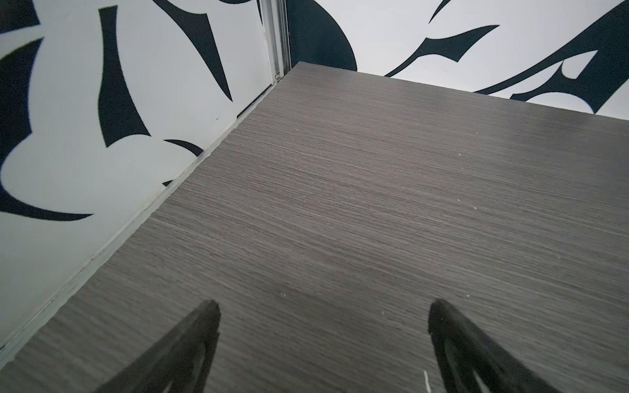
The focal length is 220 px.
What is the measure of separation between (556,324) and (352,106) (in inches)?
11.45

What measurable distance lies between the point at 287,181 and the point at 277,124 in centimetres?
9.8

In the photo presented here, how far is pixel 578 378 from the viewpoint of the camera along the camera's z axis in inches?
5.18

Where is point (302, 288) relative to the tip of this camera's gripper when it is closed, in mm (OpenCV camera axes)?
(-14, 20, 69)

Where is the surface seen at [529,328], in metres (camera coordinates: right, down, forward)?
(0.139, 0.090, 0.148)

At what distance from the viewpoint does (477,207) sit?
21.2cm

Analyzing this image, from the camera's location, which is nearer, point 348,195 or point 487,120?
point 348,195

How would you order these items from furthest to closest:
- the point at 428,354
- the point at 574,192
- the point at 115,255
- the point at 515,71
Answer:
the point at 515,71
the point at 574,192
the point at 115,255
the point at 428,354

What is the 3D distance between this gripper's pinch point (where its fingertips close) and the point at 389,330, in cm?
8.0

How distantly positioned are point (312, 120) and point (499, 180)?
22.9 centimetres

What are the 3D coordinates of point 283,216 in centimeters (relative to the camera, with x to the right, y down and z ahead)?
(-3.6, 2.5, 20.4)

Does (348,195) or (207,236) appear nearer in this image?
(207,236)

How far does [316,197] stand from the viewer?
0.219m

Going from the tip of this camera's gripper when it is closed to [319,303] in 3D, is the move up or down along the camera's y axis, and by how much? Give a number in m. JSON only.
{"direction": "down", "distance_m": 0.027}

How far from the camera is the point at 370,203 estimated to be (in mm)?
213

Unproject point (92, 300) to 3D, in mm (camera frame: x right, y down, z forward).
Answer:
(-166, 76, 158)

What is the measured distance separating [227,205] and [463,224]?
0.221 m

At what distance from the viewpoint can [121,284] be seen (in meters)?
0.165

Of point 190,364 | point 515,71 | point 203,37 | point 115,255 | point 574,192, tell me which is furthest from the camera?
point 515,71

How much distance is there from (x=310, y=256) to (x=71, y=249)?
235mm

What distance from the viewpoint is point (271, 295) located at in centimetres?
16.0

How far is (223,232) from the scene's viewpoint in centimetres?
19.3

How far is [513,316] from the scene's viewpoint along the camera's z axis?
0.499 feet

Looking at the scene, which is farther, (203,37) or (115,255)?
(203,37)

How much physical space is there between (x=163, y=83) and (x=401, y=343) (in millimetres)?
334

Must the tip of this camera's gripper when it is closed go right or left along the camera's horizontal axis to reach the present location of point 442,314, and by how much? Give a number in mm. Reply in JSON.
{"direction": "right", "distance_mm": 46}

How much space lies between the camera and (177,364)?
0.079 m
